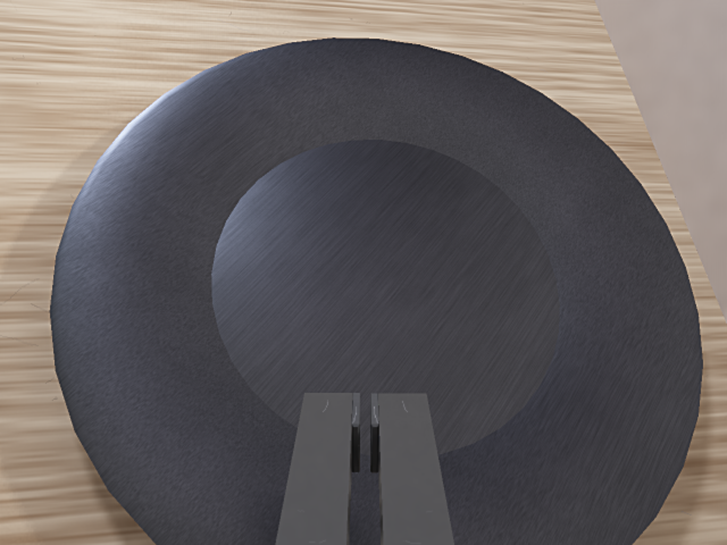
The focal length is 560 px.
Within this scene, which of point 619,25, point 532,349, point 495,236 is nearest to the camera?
point 532,349

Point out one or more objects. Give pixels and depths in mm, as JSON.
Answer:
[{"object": "plate", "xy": [374, 285], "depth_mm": 235}]

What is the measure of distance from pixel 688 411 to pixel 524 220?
10.3cm

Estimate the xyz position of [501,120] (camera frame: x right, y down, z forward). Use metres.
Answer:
(0.068, -0.075, 0.278)

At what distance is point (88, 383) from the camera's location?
0.189 meters

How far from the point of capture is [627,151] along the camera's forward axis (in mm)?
298

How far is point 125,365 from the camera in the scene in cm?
19.6

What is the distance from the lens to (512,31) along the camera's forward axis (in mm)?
330

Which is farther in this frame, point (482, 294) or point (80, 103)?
point (80, 103)

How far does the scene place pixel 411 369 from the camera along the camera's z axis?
0.220 m

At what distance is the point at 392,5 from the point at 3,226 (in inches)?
9.21

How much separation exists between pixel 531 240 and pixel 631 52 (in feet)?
2.548

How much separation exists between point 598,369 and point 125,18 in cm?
28.4

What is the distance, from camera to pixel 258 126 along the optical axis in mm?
258

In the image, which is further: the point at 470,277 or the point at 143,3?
the point at 143,3

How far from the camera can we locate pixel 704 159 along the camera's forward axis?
2.395ft

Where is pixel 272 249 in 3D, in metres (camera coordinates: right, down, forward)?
(-0.038, -0.010, 0.236)

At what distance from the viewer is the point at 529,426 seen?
0.215 metres
